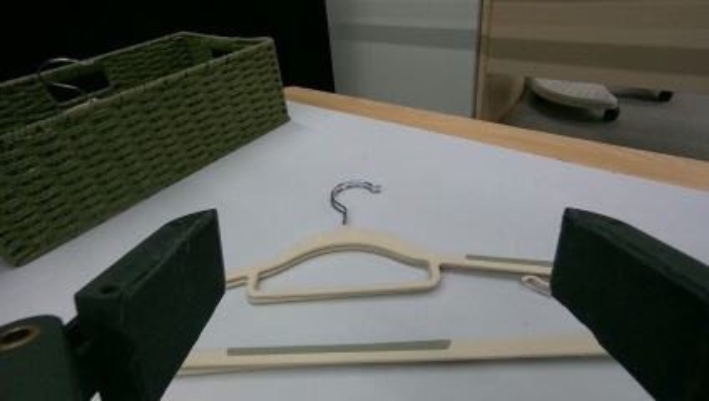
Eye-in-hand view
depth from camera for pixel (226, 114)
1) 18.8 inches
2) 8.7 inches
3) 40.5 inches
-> 1)
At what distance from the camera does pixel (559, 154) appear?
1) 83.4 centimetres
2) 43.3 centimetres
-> 2)
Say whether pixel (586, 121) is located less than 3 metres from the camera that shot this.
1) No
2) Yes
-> 2)
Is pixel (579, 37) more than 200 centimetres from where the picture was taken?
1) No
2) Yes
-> 1)
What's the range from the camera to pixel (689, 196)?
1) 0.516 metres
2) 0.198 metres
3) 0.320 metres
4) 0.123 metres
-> 3)
